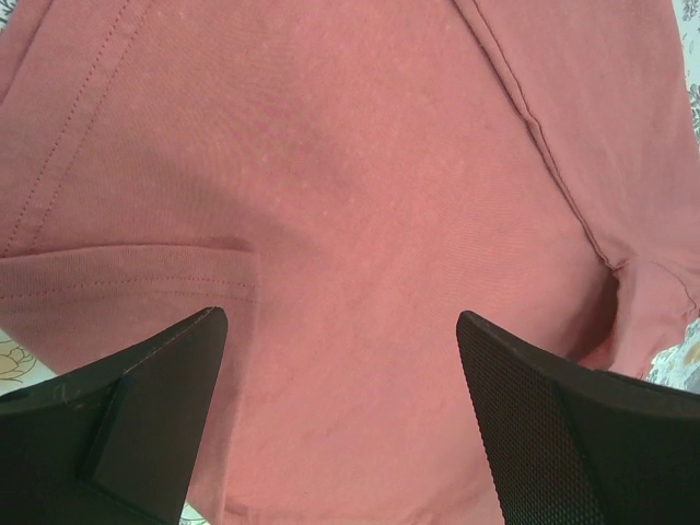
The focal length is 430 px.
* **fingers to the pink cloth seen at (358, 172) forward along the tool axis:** 7.6 centimeters
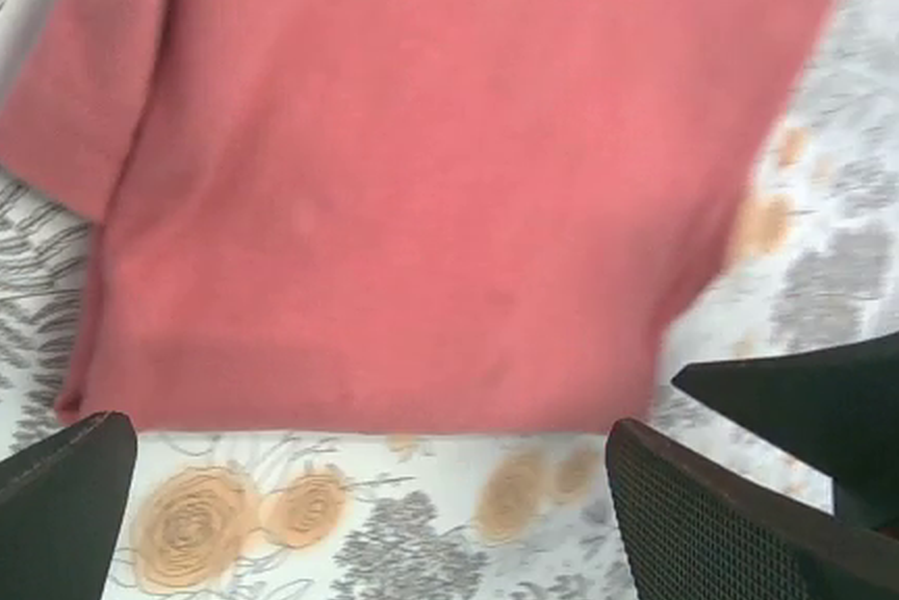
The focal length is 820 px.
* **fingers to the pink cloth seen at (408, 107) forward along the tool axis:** 10.4 centimeters
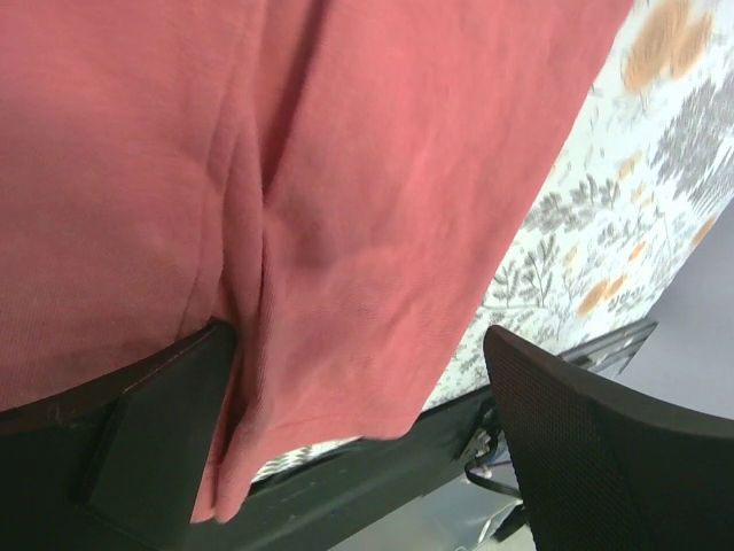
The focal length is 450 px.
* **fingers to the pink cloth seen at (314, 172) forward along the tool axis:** 2.5 centimeters
